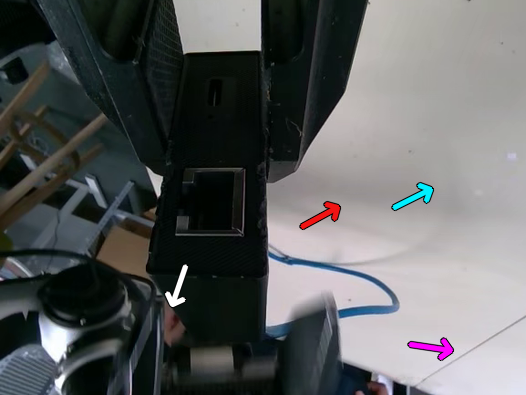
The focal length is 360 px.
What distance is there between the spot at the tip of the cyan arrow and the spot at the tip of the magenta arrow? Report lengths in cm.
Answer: 26.4 centimeters
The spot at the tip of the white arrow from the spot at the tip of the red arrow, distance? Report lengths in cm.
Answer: 23.2 centimeters
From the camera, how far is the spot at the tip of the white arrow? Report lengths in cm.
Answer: 8.2 centimeters
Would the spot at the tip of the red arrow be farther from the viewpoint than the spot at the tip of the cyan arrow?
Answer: Yes
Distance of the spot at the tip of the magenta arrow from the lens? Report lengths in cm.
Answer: 41.0 centimeters
